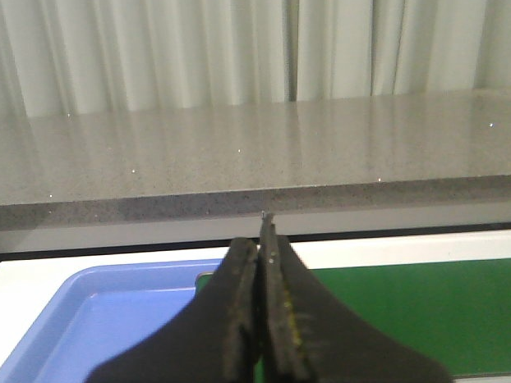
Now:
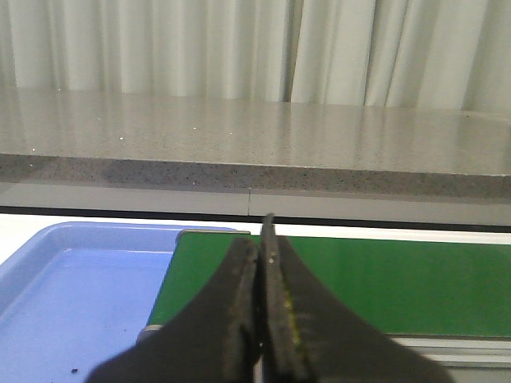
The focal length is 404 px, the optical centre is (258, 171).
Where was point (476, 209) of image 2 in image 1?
[492, 208]
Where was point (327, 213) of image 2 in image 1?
[342, 227]
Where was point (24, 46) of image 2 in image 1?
[29, 77]
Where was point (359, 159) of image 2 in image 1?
[369, 169]
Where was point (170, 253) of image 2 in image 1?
[191, 290]
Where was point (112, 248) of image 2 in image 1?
[135, 289]
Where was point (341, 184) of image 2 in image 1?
[353, 198]
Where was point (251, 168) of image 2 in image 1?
[262, 192]
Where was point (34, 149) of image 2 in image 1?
[51, 195]
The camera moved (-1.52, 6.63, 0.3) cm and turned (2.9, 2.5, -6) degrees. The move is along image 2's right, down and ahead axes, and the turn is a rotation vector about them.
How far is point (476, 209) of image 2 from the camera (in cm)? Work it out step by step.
Same point in image 1: (492, 208)
Lens distortion: small
Without the rotation = (492, 208) rotated by (-2.9, -2.5, 6) degrees = (465, 251)
Parallax in y = 251 - 209 = 42 px
Pixels from centre = 251 - 171 = 80 px
Depth = (focal length * move down - pixels from centre * move ahead) / parallax = (404 * 6.63 - 80 * 0.3) / 42 = (2678.52 - 24) / 42 = 2654.52 / 42 = 63.2 cm
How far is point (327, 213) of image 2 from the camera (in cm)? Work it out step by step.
Same point in image 1: (342, 227)
Lens distortion: small
Without the rotation = (342, 227) rotated by (-2.9, -2.5, 6) degrees = (317, 255)
Parallax in y = 255 - 213 = 42 px
Pixels from centre = 255 - 171 = 84 px
Depth = (focal length * move down - pixels from centre * move ahead) / parallax = (404 * 6.63 - 84 * 0.3) / 42 = (2678.52 - 25.2) / 42 = 2653.32 / 42 = 63.2 cm
